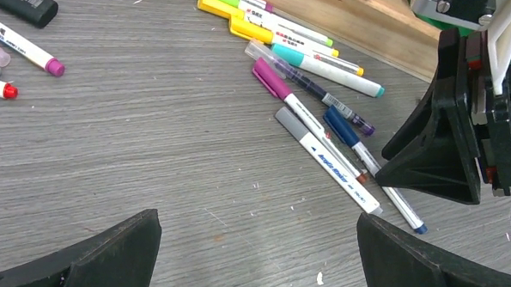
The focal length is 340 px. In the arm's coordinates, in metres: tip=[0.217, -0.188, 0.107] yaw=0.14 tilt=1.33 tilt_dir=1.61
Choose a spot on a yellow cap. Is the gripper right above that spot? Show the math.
Yellow cap: pixel (244, 29)
Where the gripper would land: (207, 257)
Gap right in the picture ≈ 0.013 m
Gap up in the picture ≈ 0.199 m
Picture right, in the arm's axes = (cos(yaw), sin(yaw)) = (cos(0.14), sin(0.14)) = (0.990, 0.140)
Picture up, in the arm's axes = (-sin(yaw), cos(yaw)) = (-0.140, 0.990)
Move = gap right · picture right + gap up · picture up = 0.013 · (0.990, 0.140) + 0.199 · (-0.140, 0.990) = (-0.015, 0.199) m
Target = tip + move = (0.217, -0.188) + (-0.015, 0.199) = (0.202, 0.011) m
Length of the move = √((-0.015)² + 0.199²) = 0.200 m
Lined up (within 0.02 m)? 0.200 ≥ 0.02, so no
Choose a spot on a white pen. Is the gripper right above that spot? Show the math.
White pen: pixel (288, 119)
Where the gripper would land: (207, 257)
Gap right in the picture ≈ 0.058 m
Gap up in the picture ≈ 0.119 m
Picture right, in the arm's axes = (cos(yaw), sin(yaw)) = (cos(0.14), sin(0.14)) = (0.990, 0.140)
Picture up, in the arm's axes = (-sin(yaw), cos(yaw)) = (-0.140, 0.990)
Move = gap right · picture right + gap up · picture up = 0.058 · (0.990, 0.140) + 0.119 · (-0.140, 0.990) = (0.041, 0.126) m
Target = tip + move = (0.217, -0.188) + (0.041, 0.126) = (0.258, -0.062) m
Length of the move = √(0.041² + 0.126²) = 0.133 m
Lined up (within 0.02 m)? 0.133 ≥ 0.02, so no
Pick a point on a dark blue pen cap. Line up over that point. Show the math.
Dark blue pen cap: pixel (334, 119)
Where the gripper would land: (207, 257)
Gap right in the picture ≈ 0.102 m
Gap up in the picture ≈ 0.130 m
Picture right, in the arm's axes = (cos(yaw), sin(yaw)) = (cos(0.14), sin(0.14)) = (0.990, 0.140)
Picture up, in the arm's axes = (-sin(yaw), cos(yaw)) = (-0.140, 0.990)
Move = gap right · picture right + gap up · picture up = 0.102 · (0.990, 0.140) + 0.130 · (-0.140, 0.990) = (0.083, 0.143) m
Target = tip + move = (0.217, -0.188) + (0.083, 0.143) = (0.300, -0.045) m
Length of the move = √(0.083² + 0.143²) = 0.165 m
Already lined up (within 0.02 m)? 0.165 ≥ 0.02, so no
